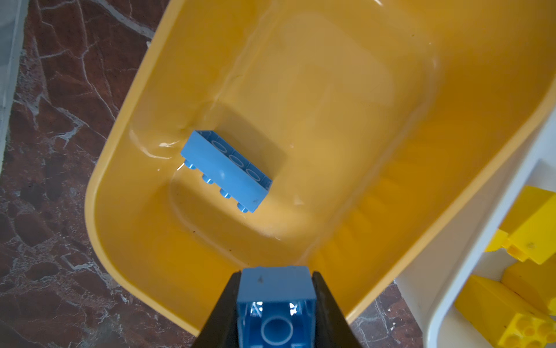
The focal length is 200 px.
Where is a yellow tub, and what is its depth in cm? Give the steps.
Location: (99, 180)
Endpoints: (95, 167), (498, 167)
Size in the image = 498 − 95 = 403 px
Actual size ≈ 20.1 cm
Depth = focal length × actual size ÷ size in the image = 200 × 20.1 ÷ 403 = 10.0 cm
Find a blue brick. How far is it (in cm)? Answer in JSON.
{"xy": [276, 291], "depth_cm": 7.3}
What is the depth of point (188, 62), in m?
0.109
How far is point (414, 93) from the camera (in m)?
0.142
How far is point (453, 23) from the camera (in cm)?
11.4
